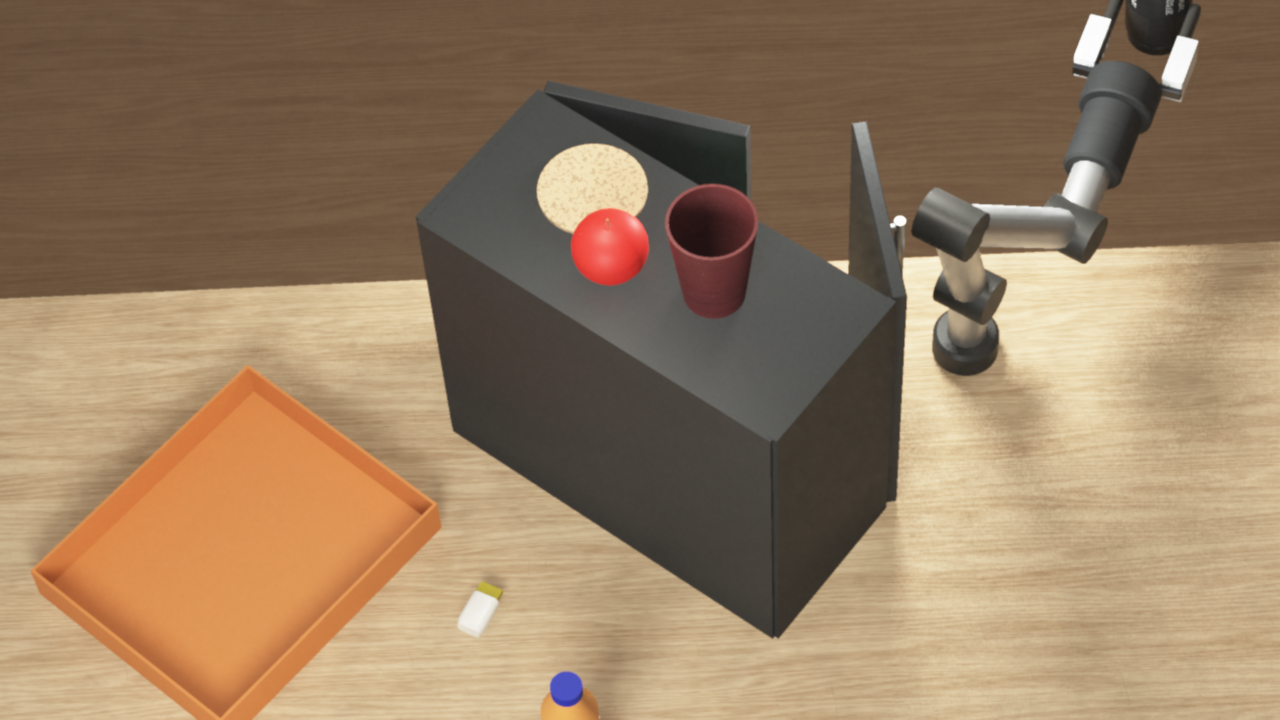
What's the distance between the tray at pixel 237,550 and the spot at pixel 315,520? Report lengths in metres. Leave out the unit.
0.08
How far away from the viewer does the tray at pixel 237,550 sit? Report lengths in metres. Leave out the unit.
3.19
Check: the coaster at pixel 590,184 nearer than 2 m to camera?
No
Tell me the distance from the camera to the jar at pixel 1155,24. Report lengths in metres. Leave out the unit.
3.29
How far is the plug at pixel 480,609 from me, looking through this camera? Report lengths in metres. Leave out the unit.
3.13
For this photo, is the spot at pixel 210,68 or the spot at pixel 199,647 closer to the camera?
spot at pixel 199,647
